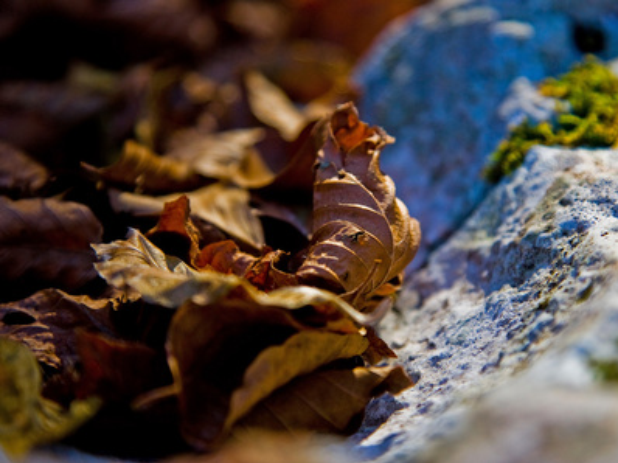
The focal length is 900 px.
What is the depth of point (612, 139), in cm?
27.0
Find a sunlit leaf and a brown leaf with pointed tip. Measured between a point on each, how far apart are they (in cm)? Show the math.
Sunlit leaf: at (356, 215), depth ≈ 23.1 cm
Brown leaf with pointed tip: at (205, 286), depth ≈ 19.5 cm
Offset in the image plane ≈ 3.7 cm
Depth offset = 23.1 - 19.5 = 3.6 cm
Distance = √(offset in the image plane² + depth offset²) = √(3.7² + 3.6²) = 5.2 cm
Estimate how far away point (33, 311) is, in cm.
23.2
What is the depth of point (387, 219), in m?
0.230
